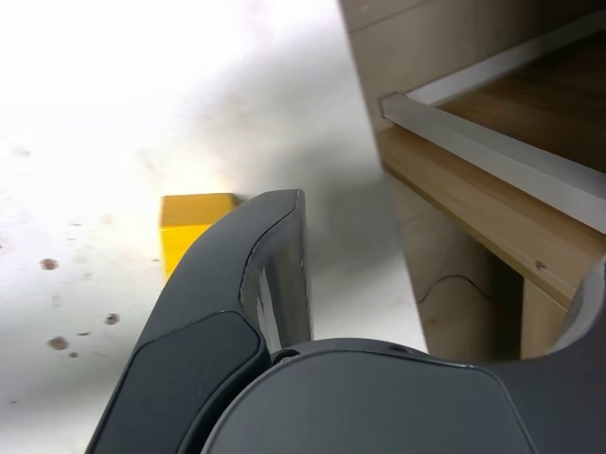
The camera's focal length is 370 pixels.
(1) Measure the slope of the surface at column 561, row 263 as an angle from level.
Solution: Approximately 88°.
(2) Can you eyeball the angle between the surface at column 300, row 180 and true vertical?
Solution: Approximately 90°.
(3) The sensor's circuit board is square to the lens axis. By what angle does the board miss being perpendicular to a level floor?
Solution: Approximately 57°.
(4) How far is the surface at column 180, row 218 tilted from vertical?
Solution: Approximately 0°.
